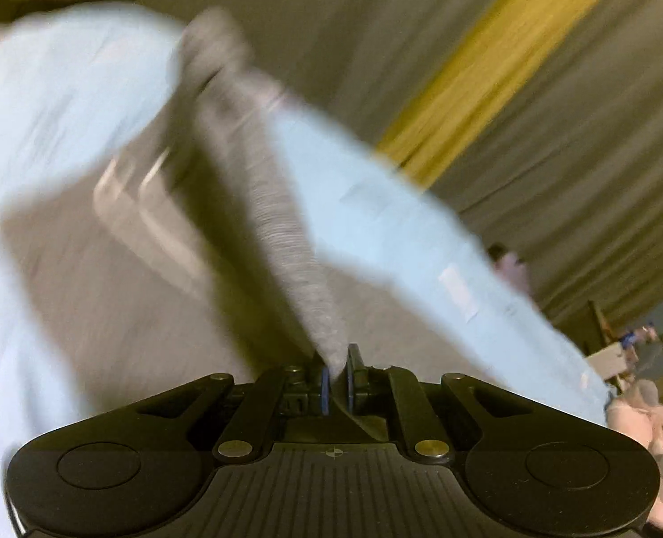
closer: the spot at pixel (82,399) or the spot at pixel (438,140): the spot at pixel (82,399)
camera range to the spot at pixel (304,124): 48 cm
camera range to the spot at pixel (486,152): 110 cm
farther item, the spot at pixel (80,262) vs the spot at pixel (436,67): the spot at pixel (436,67)
the spot at pixel (436,67) ↔ the spot at pixel (388,85) distance: 18 cm
the spot at pixel (388,85) depth value: 102 cm
